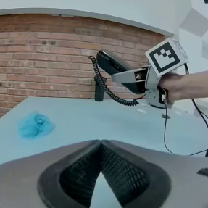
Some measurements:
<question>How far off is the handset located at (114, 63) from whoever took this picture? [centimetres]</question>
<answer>Around 30.3 centimetres.</answer>
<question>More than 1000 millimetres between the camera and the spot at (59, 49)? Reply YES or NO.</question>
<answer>NO</answer>
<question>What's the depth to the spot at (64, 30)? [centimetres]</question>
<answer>Close to 69.4 centimetres.</answer>
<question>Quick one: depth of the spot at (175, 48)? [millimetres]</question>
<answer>About 184 millimetres from the camera.</answer>
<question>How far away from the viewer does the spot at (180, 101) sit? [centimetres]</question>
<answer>The camera is 95.1 centimetres from the spot at (180, 101).</answer>
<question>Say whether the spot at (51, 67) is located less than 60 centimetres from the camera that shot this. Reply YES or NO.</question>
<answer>NO</answer>
